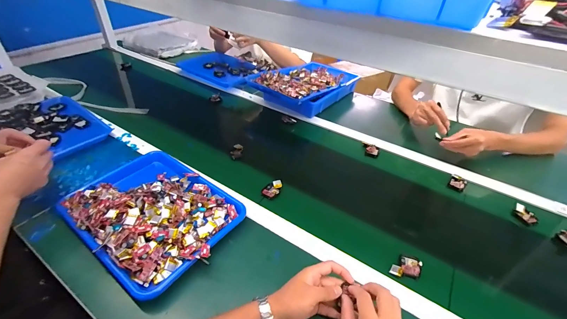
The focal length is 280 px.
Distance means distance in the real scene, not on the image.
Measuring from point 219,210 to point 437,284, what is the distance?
43.8 centimetres

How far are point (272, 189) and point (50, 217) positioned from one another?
459 mm

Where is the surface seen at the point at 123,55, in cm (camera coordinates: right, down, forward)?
(-78.5, -51.0, 136.0)

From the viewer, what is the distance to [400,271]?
50.7cm

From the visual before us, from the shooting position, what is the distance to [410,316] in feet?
1.49

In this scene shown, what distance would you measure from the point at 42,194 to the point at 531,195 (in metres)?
1.16

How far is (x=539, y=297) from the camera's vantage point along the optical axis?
1.890ft

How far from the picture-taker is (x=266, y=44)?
42.34 inches

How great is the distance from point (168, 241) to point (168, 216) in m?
0.06

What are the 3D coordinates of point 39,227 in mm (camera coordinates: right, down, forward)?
(-481, 134, 544)

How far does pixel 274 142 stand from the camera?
44.57 inches

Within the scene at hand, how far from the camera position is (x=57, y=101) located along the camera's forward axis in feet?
2.91

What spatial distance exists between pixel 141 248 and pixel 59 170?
387 mm

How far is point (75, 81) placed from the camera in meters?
0.98

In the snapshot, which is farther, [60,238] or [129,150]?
[129,150]

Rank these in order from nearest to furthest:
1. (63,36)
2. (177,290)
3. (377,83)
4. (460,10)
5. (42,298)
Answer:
(460,10)
(177,290)
(42,298)
(63,36)
(377,83)

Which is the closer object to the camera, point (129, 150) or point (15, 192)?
point (15, 192)

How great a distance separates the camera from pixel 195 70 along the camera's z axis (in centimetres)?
116.0

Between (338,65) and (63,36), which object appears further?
(338,65)

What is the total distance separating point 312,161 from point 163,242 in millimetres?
468

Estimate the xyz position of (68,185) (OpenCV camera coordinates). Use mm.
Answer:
(-502, 62, 644)

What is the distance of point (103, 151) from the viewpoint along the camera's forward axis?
29.65 inches

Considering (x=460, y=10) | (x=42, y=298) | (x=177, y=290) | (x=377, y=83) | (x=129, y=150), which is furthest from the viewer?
(x=377, y=83)
